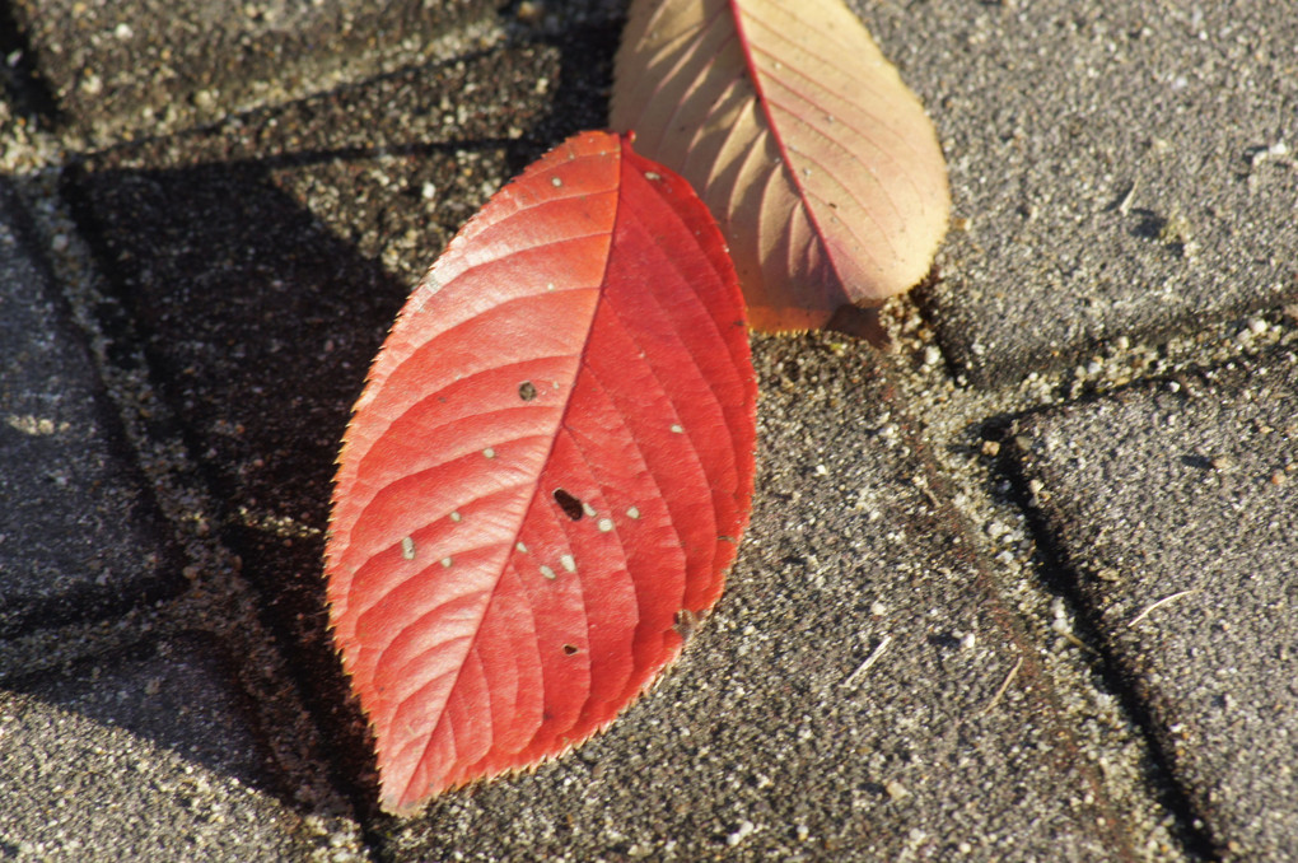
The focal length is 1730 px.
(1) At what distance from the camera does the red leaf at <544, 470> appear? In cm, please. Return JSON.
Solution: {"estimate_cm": 20.6}
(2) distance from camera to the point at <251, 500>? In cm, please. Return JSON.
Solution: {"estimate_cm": 22.8}
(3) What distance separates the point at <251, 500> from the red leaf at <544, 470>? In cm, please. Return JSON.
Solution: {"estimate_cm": 4.6}
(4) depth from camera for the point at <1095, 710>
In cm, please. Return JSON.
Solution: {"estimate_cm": 20.9}
